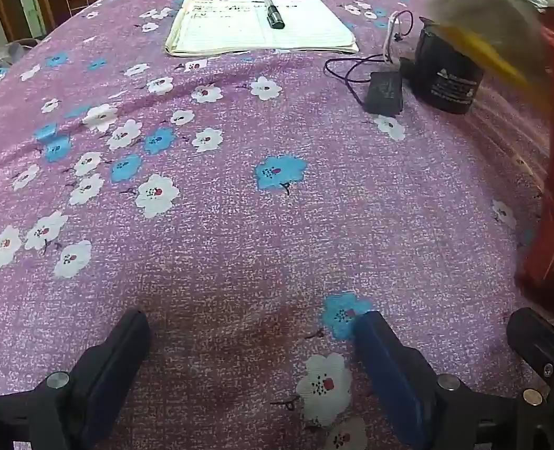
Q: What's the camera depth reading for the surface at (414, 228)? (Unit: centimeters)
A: 15.4 cm
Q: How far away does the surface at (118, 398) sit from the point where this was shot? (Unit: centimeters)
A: 7.6 cm
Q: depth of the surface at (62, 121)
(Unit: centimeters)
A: 19.0 cm
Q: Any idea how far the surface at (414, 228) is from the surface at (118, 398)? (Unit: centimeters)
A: 14.7 cm
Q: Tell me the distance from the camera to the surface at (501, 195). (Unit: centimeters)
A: 17.4 cm
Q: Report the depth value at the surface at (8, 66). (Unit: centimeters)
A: 65.4 cm
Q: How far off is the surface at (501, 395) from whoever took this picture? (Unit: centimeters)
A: 10.2 cm
